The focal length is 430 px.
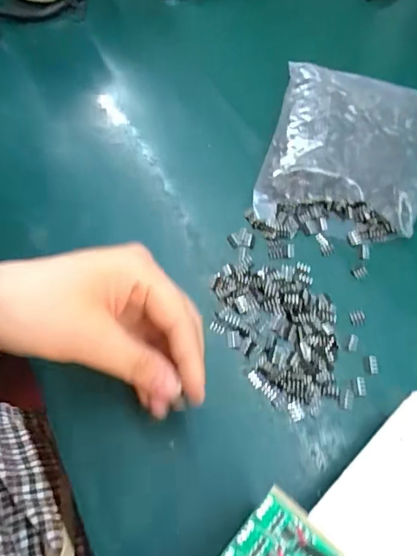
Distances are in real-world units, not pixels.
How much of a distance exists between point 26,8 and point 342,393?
459mm

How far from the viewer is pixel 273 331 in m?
0.274

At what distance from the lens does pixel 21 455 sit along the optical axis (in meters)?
0.321

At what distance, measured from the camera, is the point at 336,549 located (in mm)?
187

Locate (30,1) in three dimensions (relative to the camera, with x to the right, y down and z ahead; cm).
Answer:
(-17.8, -27.7, 43.3)

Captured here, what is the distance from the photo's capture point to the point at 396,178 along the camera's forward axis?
1.030 feet

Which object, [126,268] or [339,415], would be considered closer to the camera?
[126,268]

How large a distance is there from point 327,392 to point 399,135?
202mm

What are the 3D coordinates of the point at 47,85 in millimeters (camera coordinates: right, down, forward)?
(-147, -175, 394)

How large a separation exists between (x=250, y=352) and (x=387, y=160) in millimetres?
176

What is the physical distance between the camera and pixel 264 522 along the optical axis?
19.3 centimetres

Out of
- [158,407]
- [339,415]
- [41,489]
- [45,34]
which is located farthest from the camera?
[45,34]

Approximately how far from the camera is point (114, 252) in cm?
21.2

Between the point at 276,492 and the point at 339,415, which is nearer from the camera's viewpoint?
the point at 276,492

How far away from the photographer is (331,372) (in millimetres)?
261

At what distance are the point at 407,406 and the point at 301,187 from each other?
0.566 ft

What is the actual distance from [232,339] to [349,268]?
9.8cm

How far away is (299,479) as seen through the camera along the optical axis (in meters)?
0.234

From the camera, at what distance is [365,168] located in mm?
314

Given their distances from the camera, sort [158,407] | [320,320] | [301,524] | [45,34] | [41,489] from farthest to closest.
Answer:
[45,34], [41,489], [320,320], [158,407], [301,524]

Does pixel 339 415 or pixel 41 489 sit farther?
pixel 41 489

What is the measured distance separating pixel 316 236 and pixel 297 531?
0.624 ft

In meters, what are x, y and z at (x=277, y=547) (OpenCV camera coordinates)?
(0.030, 0.118, 0.188)
